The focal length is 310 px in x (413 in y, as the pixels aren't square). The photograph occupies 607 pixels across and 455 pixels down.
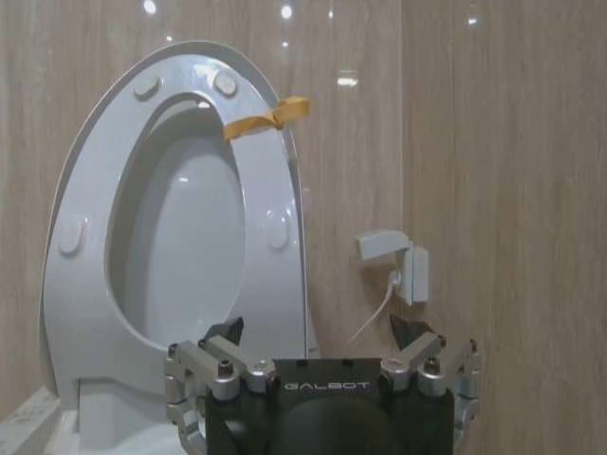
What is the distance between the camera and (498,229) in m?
0.44

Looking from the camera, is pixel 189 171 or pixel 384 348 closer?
pixel 189 171

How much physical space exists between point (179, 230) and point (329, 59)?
51.8 cm

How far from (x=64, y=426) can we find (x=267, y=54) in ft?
2.32

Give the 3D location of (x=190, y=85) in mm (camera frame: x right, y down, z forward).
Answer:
(-200, -181, 521)

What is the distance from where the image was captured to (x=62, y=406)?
0.45m

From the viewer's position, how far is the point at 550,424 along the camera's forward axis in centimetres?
33.7

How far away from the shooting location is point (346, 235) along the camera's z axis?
30.28 inches

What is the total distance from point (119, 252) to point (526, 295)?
0.58 metres

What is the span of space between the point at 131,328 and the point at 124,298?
0.184ft

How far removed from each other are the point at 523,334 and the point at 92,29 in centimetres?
103.3

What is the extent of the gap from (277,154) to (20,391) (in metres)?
0.73

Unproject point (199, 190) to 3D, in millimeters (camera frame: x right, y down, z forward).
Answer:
(-187, -49, 529)

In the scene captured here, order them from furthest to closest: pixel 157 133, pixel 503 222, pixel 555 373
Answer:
pixel 157 133
pixel 503 222
pixel 555 373

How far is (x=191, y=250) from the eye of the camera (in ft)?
1.69

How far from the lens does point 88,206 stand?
45.6 centimetres

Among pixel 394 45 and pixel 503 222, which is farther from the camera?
pixel 394 45

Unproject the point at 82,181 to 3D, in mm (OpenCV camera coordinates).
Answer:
(-348, -53, 469)

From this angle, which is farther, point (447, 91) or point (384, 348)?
point (384, 348)

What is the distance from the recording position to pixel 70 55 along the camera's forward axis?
771 millimetres

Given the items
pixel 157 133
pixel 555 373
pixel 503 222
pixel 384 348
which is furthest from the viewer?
pixel 384 348

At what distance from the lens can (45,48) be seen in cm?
76.7

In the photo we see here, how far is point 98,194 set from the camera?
46.3cm
